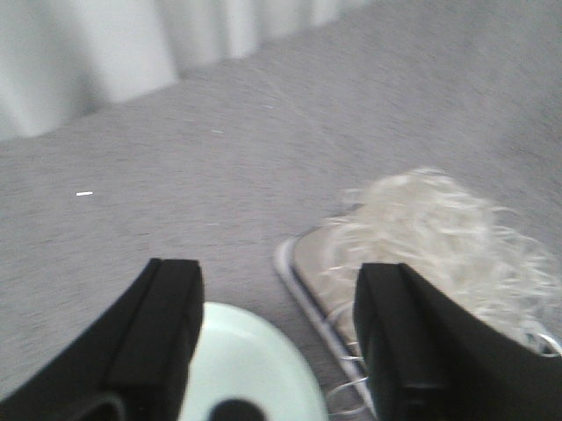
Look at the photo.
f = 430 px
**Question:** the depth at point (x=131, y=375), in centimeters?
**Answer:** 7.1

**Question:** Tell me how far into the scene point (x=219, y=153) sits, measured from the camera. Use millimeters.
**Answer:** 455

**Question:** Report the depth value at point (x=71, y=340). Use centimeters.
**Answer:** 33.4

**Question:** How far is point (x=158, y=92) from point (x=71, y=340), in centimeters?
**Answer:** 29.2

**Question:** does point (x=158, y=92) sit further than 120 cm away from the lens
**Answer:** no

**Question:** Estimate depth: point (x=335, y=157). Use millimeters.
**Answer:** 455

